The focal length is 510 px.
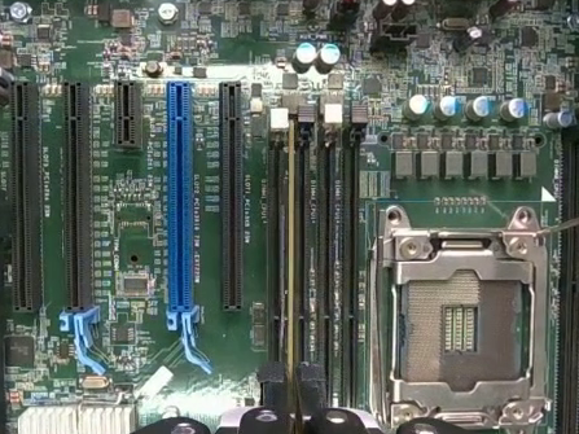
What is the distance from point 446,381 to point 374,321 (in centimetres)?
3.9

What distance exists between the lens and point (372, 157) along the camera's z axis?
0.703ft

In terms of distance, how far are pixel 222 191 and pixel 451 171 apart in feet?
0.307

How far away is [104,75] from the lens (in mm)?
203

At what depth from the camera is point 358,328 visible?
0.213 m

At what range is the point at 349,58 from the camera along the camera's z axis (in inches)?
8.37

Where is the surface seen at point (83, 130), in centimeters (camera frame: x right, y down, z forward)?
(-8.3, -3.5, 20.0)

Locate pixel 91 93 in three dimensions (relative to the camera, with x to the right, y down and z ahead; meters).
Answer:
(-0.080, -0.050, 0.202)

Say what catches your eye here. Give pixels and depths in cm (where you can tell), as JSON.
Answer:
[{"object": "ram", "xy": [290, 242]}, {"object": "motherboard", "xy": [110, 229], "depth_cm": 20.4}, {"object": "empty processor socket", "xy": [455, 319], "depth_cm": 21.7}]

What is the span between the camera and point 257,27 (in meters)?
0.209

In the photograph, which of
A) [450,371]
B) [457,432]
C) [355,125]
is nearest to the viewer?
[457,432]

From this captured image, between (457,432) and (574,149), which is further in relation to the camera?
(574,149)

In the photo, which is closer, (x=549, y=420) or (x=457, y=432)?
(x=457, y=432)

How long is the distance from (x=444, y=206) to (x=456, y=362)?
6.6 centimetres

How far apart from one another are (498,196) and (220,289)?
0.123 metres

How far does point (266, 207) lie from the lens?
0.210 metres

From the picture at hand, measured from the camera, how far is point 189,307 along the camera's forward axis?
20.0 centimetres

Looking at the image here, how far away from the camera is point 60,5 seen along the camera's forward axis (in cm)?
20.1
